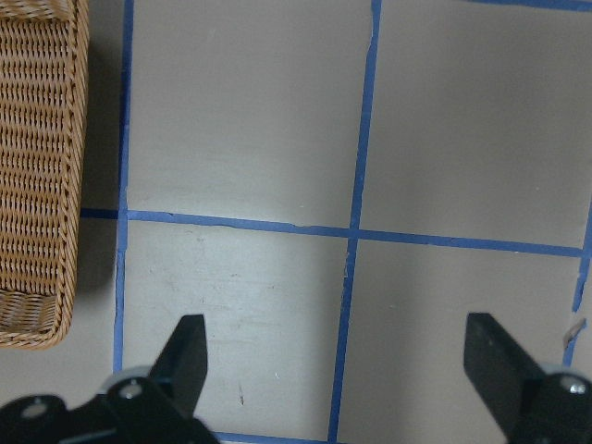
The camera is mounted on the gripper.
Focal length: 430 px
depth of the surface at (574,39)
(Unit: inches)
16.9 inches.
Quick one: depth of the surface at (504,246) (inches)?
17.5 inches.
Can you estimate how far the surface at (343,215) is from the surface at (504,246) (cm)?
17.0 centimetres.
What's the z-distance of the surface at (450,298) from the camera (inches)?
17.8 inches.
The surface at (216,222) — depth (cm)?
45.2 centimetres.
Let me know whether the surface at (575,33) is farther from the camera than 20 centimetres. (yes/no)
Yes.
